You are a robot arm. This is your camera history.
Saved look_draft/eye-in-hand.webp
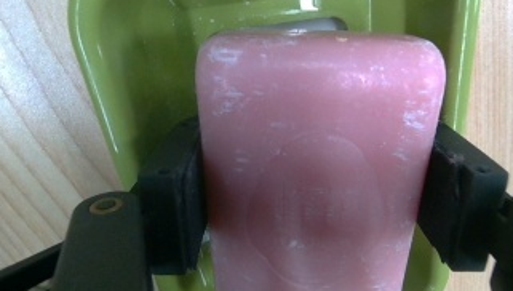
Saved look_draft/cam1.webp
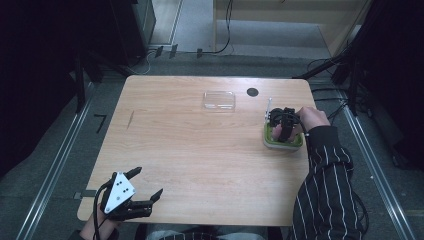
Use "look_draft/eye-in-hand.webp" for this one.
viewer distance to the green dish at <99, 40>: 7.3 centimetres.
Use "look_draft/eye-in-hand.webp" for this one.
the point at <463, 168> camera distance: 7.0 centimetres.
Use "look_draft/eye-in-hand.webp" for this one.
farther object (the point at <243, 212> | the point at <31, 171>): The point at <31, 171>.
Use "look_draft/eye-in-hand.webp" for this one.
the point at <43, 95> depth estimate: 11.1 centimetres.
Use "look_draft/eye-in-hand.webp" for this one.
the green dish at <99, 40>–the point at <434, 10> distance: 7.7 centimetres.
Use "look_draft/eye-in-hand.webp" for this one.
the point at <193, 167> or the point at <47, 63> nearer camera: The point at <193, 167>.
